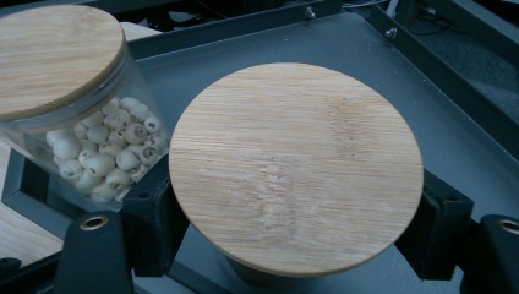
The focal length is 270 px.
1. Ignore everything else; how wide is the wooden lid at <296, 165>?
around 0.062 metres
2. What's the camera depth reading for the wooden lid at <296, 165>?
around 0.065 metres
